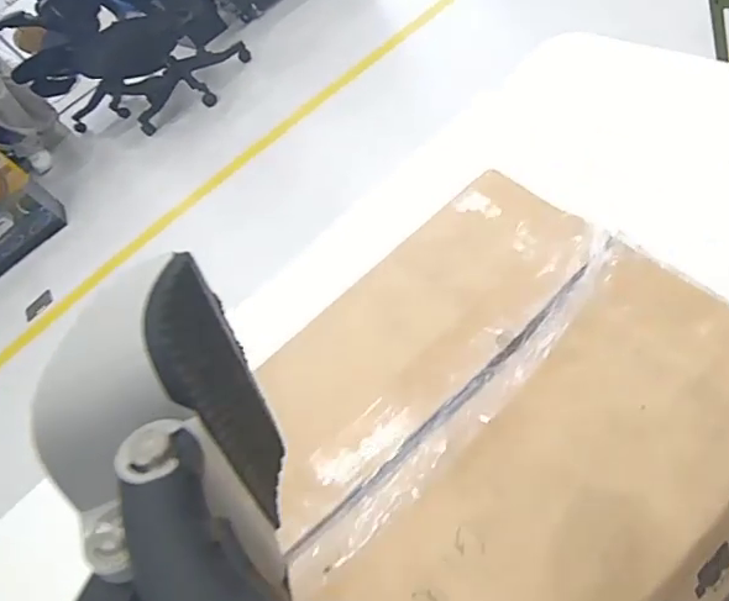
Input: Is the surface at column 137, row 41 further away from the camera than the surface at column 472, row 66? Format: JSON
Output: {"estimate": true}
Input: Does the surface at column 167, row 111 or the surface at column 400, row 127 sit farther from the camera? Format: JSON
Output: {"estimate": "surface at column 167, row 111"}
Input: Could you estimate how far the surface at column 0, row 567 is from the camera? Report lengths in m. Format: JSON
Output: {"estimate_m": 0.66}
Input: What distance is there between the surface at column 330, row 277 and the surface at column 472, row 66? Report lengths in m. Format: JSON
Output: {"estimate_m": 1.83}
